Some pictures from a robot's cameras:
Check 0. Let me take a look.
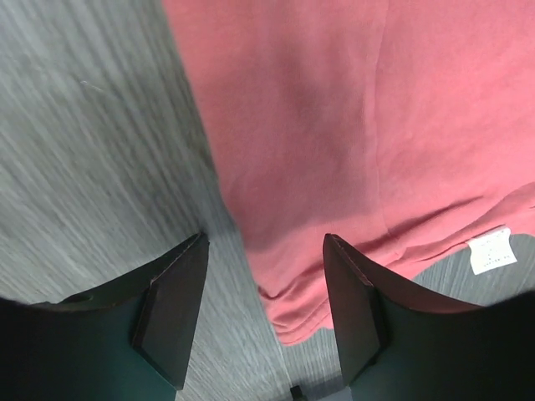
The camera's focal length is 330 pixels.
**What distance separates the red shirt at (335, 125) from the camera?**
13.1 cm.

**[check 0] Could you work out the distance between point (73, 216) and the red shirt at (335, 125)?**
10.9 cm.

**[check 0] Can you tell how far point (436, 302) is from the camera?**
7.0 cm.

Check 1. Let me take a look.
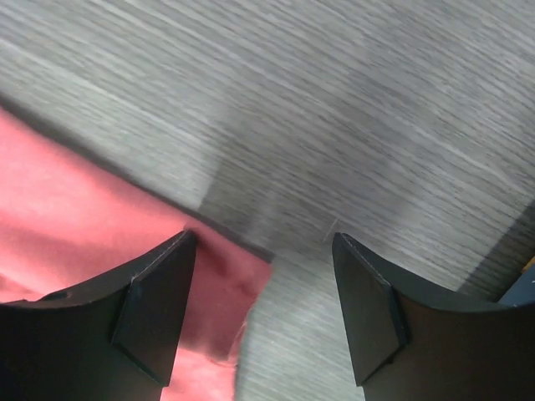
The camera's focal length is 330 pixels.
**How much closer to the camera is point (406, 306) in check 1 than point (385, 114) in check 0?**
6.4 cm.

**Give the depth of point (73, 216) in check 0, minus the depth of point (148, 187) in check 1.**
-2.1 cm.

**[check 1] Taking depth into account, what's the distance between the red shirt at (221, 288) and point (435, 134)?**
11.7 cm.

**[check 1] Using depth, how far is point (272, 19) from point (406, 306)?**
11.7 cm.

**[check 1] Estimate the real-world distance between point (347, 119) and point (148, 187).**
9.3 cm.

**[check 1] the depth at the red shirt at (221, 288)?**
15.5 cm.

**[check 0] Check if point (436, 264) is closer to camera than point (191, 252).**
No.

